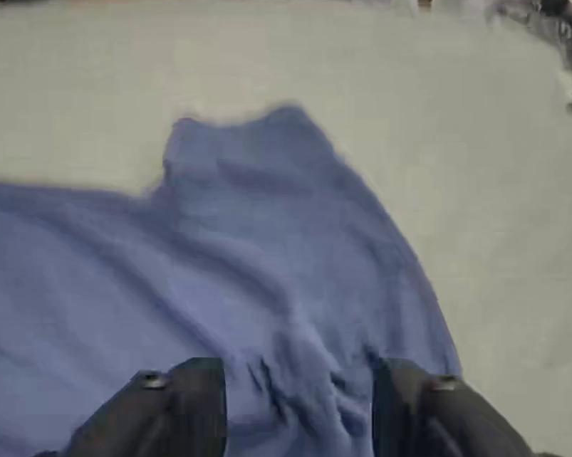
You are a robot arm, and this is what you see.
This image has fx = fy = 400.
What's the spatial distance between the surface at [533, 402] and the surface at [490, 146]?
Roughly 291 mm in a straight line.
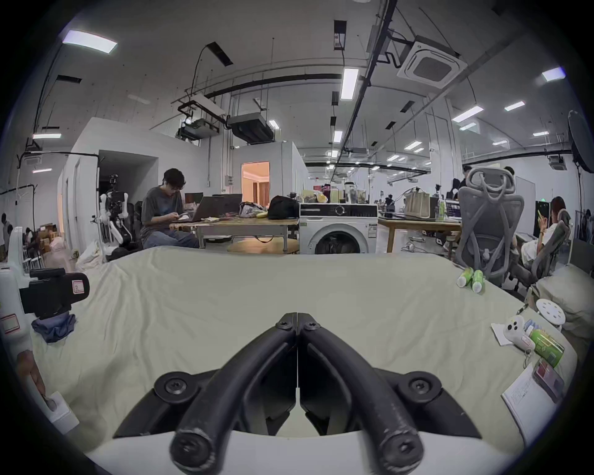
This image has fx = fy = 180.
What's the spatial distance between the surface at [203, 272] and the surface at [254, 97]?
Roughly 7080 mm in a straight line.
